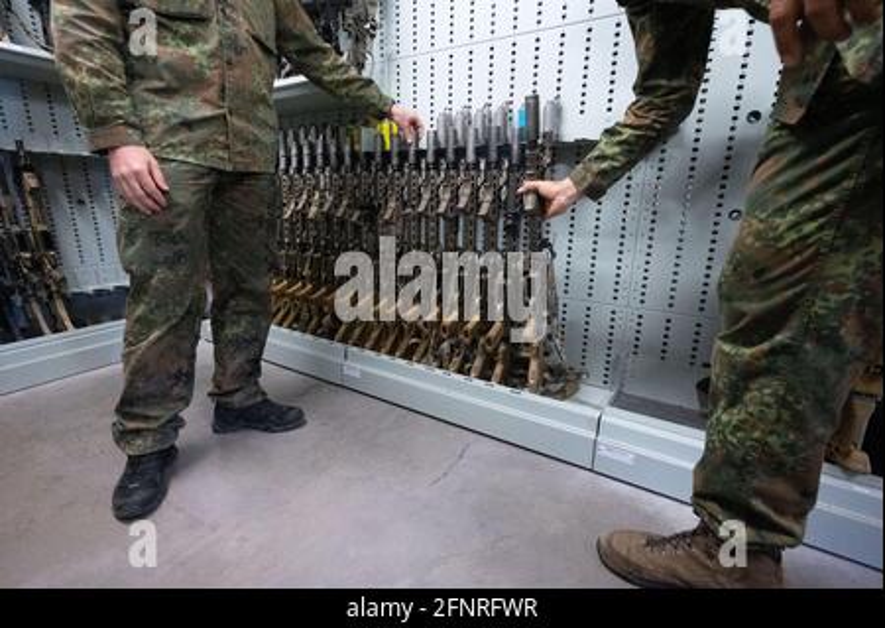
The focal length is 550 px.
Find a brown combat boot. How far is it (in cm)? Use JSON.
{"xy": [685, 562], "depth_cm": 100.1}
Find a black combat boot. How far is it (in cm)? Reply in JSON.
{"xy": [258, 418], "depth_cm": 159.2}
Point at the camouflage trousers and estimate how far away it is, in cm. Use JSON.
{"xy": [176, 298], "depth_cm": 123.3}
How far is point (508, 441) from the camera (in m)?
1.542
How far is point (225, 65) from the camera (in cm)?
124.6
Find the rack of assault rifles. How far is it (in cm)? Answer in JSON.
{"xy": [423, 223], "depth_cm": 175.2}
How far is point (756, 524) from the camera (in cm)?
88.3
